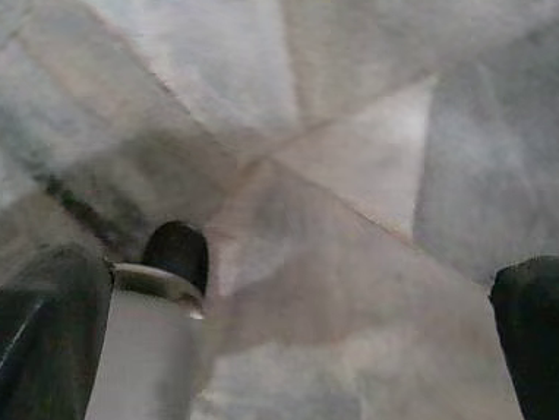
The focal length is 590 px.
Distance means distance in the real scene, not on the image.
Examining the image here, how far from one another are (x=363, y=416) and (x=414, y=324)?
11.8cm

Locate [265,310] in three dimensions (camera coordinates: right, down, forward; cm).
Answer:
(-1.6, 11.0, 63.9)

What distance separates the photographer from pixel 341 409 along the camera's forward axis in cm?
65.5

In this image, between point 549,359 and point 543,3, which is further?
point 543,3

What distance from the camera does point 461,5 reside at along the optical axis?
25.64 inches

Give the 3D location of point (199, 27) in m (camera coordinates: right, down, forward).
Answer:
(-0.082, -0.184, 0.618)

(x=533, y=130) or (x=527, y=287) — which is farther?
(x=533, y=130)

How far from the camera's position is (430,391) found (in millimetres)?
667

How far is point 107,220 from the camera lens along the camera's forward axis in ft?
2.012

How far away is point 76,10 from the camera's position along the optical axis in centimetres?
60.1

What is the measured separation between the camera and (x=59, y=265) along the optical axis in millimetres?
82

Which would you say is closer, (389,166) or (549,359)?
(549,359)

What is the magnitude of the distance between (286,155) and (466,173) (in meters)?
0.196

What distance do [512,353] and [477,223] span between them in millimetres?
600

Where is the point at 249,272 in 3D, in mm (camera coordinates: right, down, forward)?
(-33, 68, 635)

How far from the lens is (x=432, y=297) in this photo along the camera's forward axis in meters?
0.663

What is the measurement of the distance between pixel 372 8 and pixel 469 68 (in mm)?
120

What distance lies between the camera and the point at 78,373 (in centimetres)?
8.0

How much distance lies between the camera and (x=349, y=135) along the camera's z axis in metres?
0.643

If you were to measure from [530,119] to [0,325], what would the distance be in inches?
26.83

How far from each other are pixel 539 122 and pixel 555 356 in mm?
645
